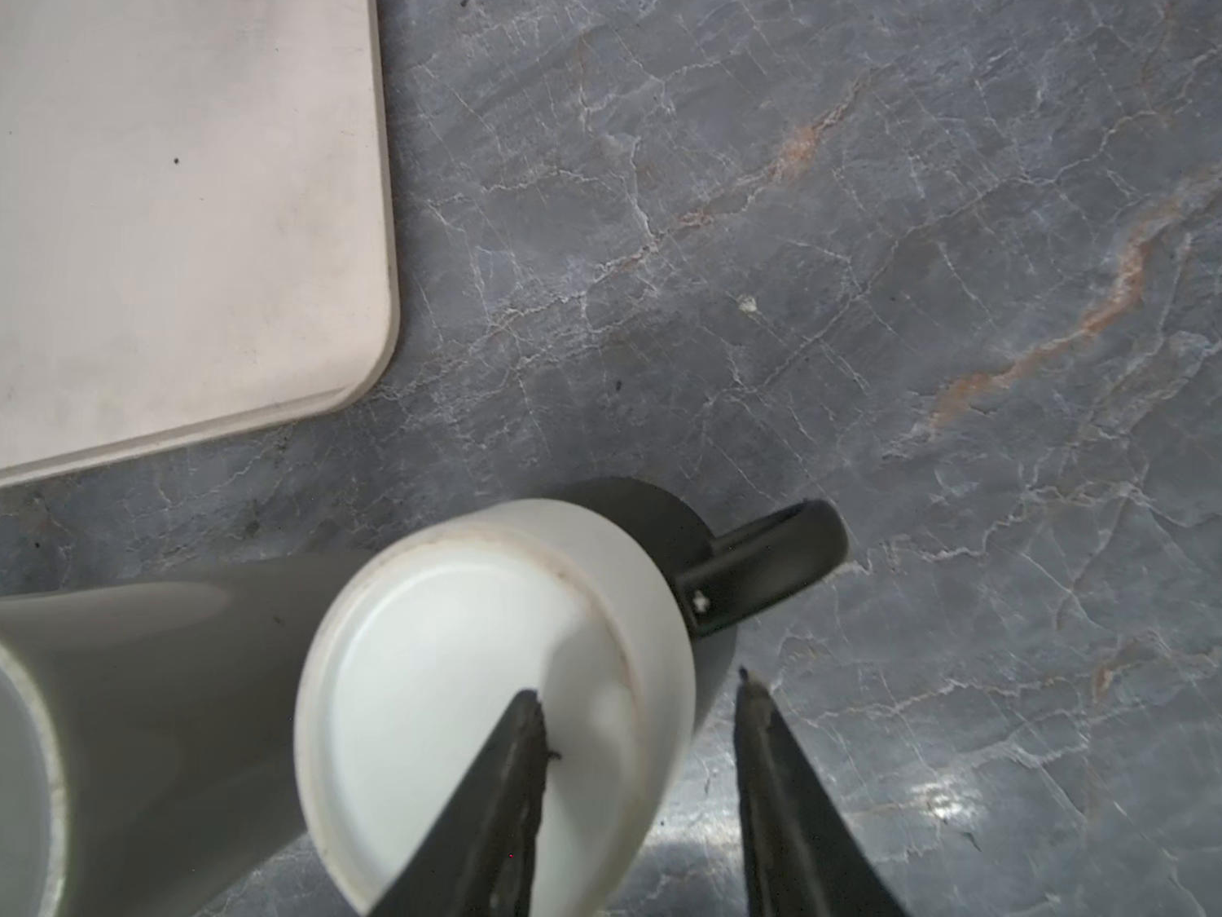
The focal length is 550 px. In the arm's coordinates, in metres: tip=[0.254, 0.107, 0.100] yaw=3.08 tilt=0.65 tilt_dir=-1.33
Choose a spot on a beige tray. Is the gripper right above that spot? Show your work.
Beige tray: at (132, 192)
Going straight down, the gripper lands at: (633, 724)
Gap right in the picture ~ -0.261 m
Gap up in the picture ~ 0.169 m
Picture right, in the arm's axes = (cos(yaw), sin(yaw)) = (cos(3.08), sin(3.08)) = (-0.998, 0.062)
Picture up, in the arm's axes = (-sin(yaw), cos(yaw)) = (-0.062, -0.998)
Move = gap right * picture right + gap up * picture up = -0.261 * (-0.998, 0.062) + 0.169 * (-0.062, -0.998) = (0.250, -0.185) m
New position = tip + move = (0.254, 0.107) + (0.250, -0.185) = (0.504, -0.078) m
Length of the move = sqrt(0.250**2 + (-0.185)**2) = 0.311 m
Lined up (within 0.02 m)? 0.311 >= 0.02, so no
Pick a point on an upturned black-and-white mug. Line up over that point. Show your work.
Upturned black-and-white mug: at (446, 659)
Going straight down, the gripper lands at: (633, 724)
Gap right in the picture ~ -0.033 m
Gap up in the picture ~ 0.009 m
Picture right, in the arm's axes = (cos(yaw), sin(yaw)) = (cos(3.08), sin(3.08)) = (-0.998, 0.062)
Picture up, in the arm's axes = (-sin(yaw), cos(yaw)) = (-0.062, -0.998)
Move = gap right * picture right + gap up * picture up = -0.033 * (-0.998, 0.062) + 0.009 * (-0.062, -0.998) = (0.032, -0.011) m
New position = tip + move = (0.254, 0.107) + (0.032, -0.011) = (0.286, 0.096) m
Length of the move = sqrt(0.032**2 + (-0.011)**2) = 0.034 m
Lined up to begin with (within 0.02 m)? 0.034 >= 0.02, so no
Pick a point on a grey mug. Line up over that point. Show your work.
Grey mug: at (175, 683)
Going straight down, the gripper lands at: (633, 724)
Gap right in the picture ~ -0.115 m
Gap up in the picture ~ -0.005 m (measured in the arm's xy plane; from this camera angle, the point appears above the landing spot)
Picture right, in the arm's axes = (cos(yaw), sin(yaw)) = (cos(3.08), sin(3.08)) = (-0.998, 0.062)
Picture up, in the arm's axes = (-sin(yaw), cos(yaw)) = (-0.062, -0.998)
Move = gap right * picture right + gap up * picture up = -0.115 * (-0.998, 0.062) + (-0.005) * (-0.062, -0.998) = (0.115, -0.002) m
New position = tip + move = (0.254, 0.107) + (0.115, -0.002) = (0.369, 0.105) m
Length of the move = sqrt(0.115**2 + (-0.002)**2) = 0.115 m
Lined up to begin with (within 0.02 m)? 0.115 >= 0.02, so no
